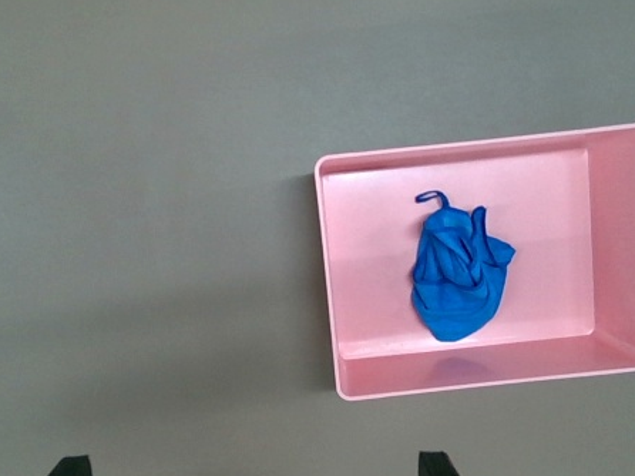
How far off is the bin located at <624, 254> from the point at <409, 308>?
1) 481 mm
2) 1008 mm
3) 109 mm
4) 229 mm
4

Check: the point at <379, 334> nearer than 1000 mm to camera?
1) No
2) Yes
2

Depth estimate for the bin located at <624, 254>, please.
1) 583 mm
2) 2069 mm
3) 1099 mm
1

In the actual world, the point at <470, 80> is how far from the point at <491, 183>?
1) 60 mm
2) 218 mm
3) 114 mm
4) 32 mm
3

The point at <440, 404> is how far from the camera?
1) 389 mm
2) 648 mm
2

